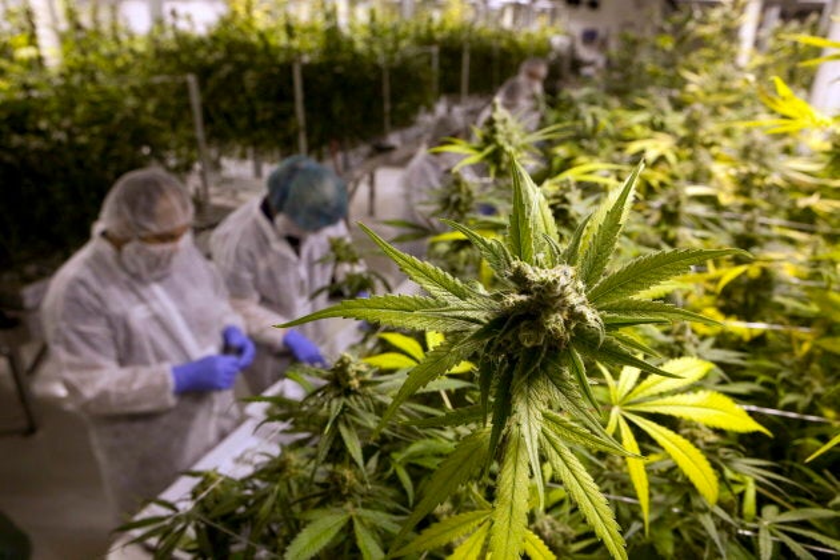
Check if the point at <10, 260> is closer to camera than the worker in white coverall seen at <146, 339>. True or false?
false
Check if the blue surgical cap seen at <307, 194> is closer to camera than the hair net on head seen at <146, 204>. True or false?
false
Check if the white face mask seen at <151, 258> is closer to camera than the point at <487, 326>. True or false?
false
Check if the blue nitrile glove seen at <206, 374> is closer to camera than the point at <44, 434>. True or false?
true
